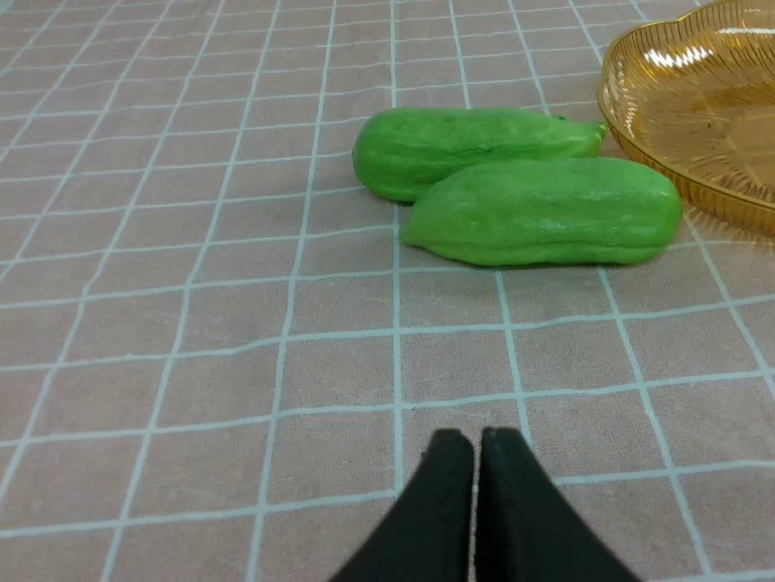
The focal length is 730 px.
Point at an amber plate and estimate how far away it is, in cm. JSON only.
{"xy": [746, 207], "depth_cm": 31.8}
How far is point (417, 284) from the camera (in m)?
0.332
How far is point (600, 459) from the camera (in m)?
0.261
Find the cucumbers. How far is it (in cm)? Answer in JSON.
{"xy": [472, 146], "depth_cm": 35.4}
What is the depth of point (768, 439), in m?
0.265
